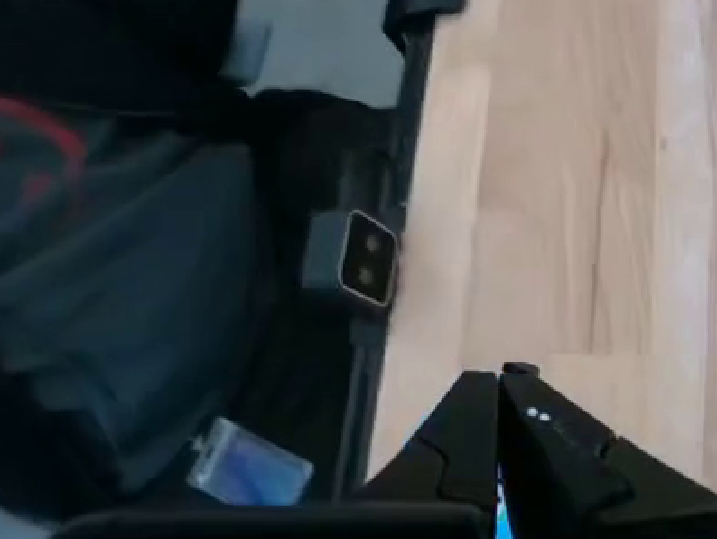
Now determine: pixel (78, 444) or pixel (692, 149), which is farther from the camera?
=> pixel (78, 444)
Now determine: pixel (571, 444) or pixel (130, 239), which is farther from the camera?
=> pixel (130, 239)
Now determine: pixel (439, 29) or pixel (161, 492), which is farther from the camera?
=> pixel (161, 492)
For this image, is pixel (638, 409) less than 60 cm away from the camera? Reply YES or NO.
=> YES
